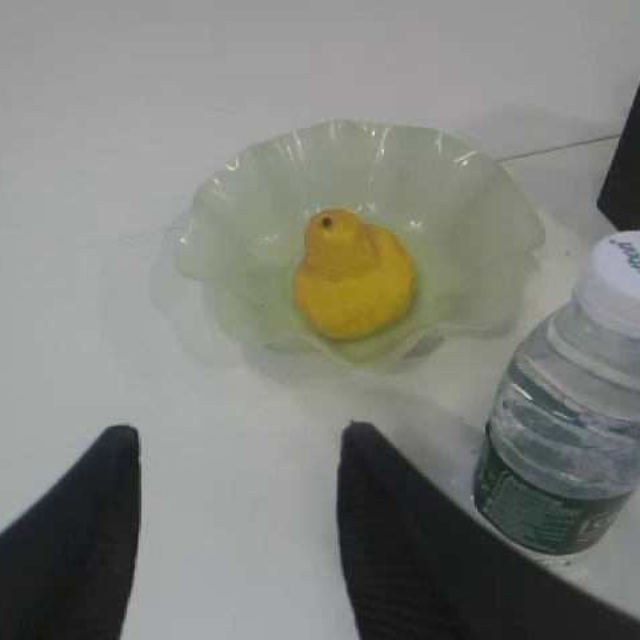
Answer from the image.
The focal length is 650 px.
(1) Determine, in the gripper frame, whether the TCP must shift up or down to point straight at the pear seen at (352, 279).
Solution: down
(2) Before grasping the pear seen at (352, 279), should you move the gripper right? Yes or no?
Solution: yes
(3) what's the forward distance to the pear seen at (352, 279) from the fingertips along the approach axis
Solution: 25.4 centimetres
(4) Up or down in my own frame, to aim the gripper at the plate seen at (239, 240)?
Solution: down
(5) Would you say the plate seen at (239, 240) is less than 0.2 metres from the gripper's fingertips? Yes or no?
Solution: no
